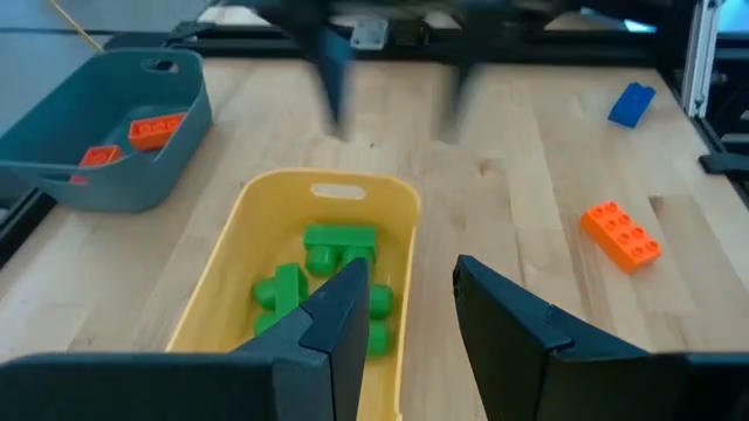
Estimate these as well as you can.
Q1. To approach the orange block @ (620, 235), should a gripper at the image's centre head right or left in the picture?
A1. right

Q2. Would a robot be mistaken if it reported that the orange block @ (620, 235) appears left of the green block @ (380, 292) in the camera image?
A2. yes

